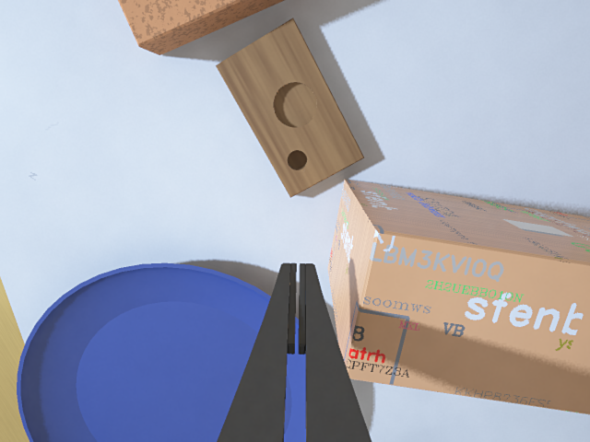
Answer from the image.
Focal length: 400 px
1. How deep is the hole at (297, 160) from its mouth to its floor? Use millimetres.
7
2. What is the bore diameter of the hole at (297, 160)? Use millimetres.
10
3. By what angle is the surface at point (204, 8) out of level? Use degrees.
1
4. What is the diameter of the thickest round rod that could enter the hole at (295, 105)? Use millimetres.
20
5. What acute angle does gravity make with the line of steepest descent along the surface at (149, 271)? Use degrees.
55
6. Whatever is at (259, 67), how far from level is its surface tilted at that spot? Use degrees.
0
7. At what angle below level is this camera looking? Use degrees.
75
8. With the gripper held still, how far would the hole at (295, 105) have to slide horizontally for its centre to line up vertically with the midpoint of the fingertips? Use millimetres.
52
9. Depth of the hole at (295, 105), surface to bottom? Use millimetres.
3
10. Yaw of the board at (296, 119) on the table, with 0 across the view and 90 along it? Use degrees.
61
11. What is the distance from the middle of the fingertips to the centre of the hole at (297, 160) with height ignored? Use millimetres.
27
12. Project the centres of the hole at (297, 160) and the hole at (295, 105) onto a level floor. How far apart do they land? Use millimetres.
25
